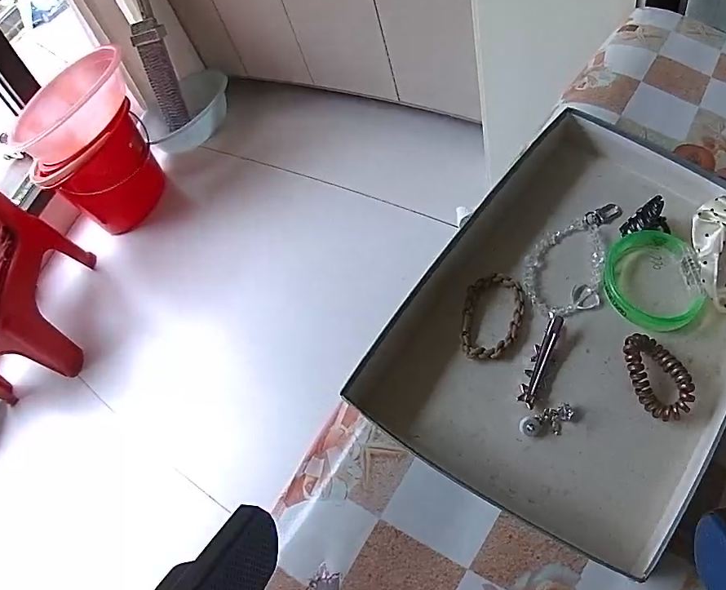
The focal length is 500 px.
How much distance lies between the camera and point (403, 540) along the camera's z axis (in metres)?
0.283

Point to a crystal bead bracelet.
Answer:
(537, 273)

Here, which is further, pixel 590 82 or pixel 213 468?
pixel 213 468

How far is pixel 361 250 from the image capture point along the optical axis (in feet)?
3.678

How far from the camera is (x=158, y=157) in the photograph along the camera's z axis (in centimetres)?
153.9

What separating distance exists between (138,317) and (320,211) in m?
0.545

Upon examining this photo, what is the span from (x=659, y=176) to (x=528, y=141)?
577 mm

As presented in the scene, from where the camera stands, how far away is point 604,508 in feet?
0.834

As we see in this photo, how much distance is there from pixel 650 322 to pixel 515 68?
61.5 centimetres

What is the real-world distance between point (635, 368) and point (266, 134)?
4.391ft

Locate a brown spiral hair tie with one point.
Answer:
(635, 363)

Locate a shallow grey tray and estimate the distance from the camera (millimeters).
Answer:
(390,355), 323 millimeters

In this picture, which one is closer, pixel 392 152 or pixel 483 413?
pixel 483 413

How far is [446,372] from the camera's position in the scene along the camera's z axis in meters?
0.321

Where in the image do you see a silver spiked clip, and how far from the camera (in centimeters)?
[542, 361], 29.9 centimeters

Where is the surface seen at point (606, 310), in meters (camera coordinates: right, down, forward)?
(0.163, 0.008, 0.311)

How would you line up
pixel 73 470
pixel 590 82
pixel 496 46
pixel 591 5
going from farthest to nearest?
pixel 73 470
pixel 496 46
pixel 591 5
pixel 590 82

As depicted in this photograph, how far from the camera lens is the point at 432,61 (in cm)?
102.4

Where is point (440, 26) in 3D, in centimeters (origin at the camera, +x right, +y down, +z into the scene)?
(12.6, -55.2, 91.9)

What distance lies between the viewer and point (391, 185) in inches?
46.53

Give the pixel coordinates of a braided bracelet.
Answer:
(475, 330)

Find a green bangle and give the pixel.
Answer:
(614, 290)

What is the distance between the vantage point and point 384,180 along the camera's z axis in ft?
3.923
